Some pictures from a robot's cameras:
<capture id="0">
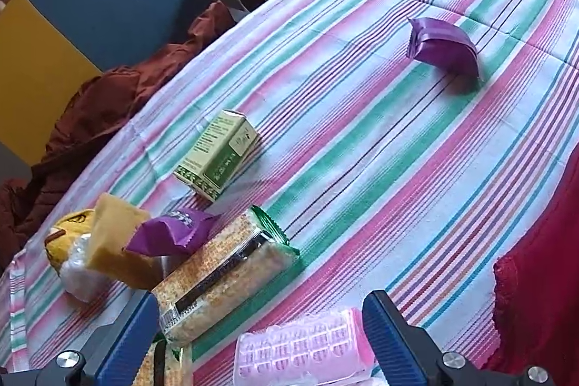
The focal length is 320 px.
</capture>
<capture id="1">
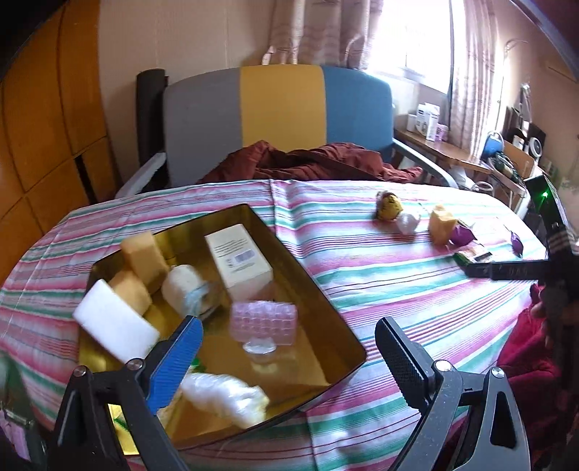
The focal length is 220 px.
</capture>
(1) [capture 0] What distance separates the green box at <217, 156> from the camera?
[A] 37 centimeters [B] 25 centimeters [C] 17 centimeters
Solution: B
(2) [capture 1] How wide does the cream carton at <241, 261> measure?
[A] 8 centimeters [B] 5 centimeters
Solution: B
